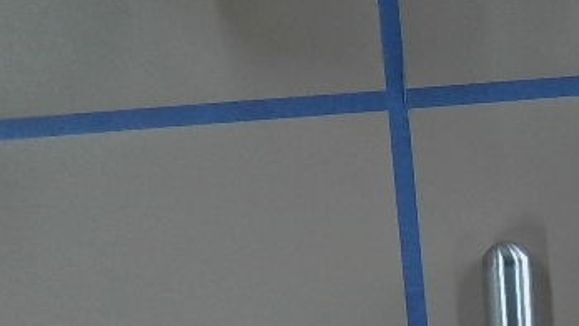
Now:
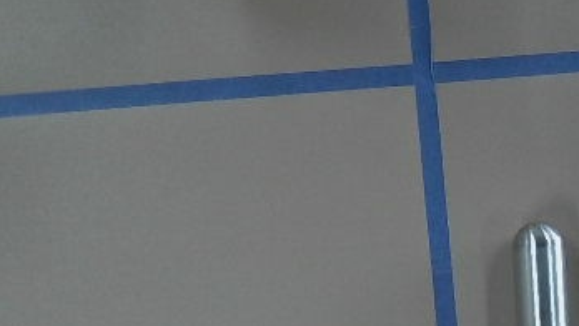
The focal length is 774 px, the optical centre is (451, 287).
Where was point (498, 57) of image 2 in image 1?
[468, 84]
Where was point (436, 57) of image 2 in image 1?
[409, 84]
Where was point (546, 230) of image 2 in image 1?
[514, 250]
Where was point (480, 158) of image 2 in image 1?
[450, 181]
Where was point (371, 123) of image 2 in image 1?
[346, 147]
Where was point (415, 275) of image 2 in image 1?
[388, 292]
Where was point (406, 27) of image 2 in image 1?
[380, 55]
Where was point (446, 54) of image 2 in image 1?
[419, 81]
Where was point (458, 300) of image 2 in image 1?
[429, 316]
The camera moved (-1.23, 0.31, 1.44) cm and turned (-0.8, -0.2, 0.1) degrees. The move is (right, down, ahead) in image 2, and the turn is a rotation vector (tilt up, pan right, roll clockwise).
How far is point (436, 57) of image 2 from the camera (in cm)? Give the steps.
Same point in image 1: (409, 84)
Lens distortion: small
With the camera's turn undone = (409, 84) rotated by (0.8, 0.2, -0.1) degrees = (411, 73)
Parallax in x = 411 - 436 = -25 px
Pixels from centre = 411 - 451 = -40 px
Depth = (focal length * move right - pixels from centre * move ahead) / parallax = (774 * (-1.23) - (-40) * 1.44) / (-25) = (-952.02 - (-57.6)) / (-25) = -894.42 / (-25) = 35.8 cm
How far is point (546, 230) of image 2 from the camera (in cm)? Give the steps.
Same point in image 1: (514, 250)
Lens distortion: small
With the camera's turn undone = (514, 250) rotated by (0.8, 0.2, -0.1) degrees = (517, 239)
Parallax in x = 517 - 546 = -29 px
Pixels from centre = 517 - 451 = 66 px
Depth = (focal length * move right - pixels from centre * move ahead) / parallax = (774 * (-1.23) - 66 * 1.44) / (-29) = (-952.02 - 95.04) / (-29) = -1047.06 / (-29) = 36.1 cm
